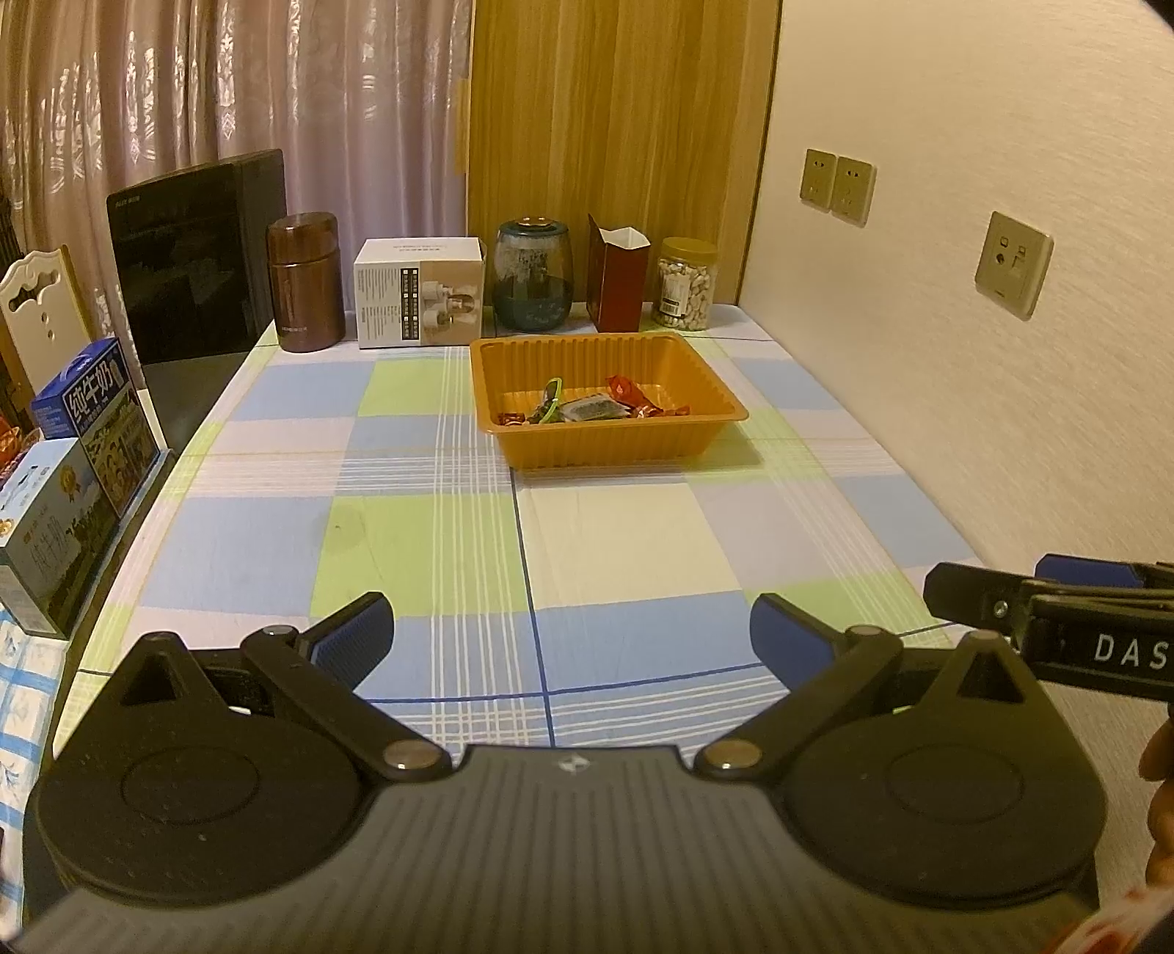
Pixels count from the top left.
Does hugging the right side of the frame give more or less clearance from the brown flask than hugging the left side?

more

If I push the brown flask from its right side, will it move toward the centre or away from the centre of the photo?

away from the centre

